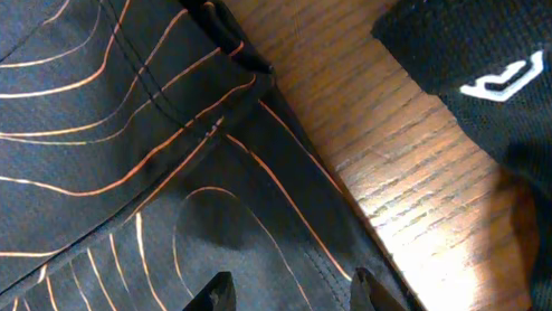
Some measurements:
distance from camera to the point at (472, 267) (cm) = 11.0
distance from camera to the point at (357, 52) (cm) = 9.6
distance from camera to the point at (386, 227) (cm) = 10.8
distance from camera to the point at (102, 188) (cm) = 10.9
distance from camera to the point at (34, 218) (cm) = 11.3
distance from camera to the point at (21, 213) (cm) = 11.3
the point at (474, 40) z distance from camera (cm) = 7.0
